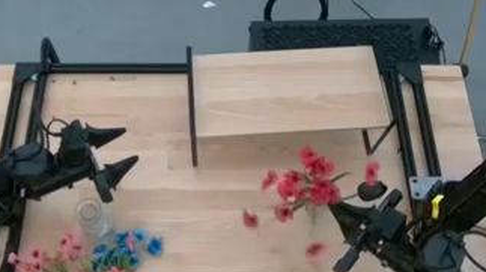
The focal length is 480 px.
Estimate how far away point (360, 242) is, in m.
0.801
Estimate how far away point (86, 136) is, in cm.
94.9
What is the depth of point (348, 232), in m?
0.835
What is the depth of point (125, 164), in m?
0.906
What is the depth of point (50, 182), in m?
0.884
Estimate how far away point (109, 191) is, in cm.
86.4
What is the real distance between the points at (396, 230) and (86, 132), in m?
0.594
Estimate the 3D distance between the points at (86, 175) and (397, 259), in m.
0.568
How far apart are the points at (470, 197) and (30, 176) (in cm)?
71.0
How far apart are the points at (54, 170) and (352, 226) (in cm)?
53.9
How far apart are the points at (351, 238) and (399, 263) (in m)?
0.084
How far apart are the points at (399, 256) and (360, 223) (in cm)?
7.9
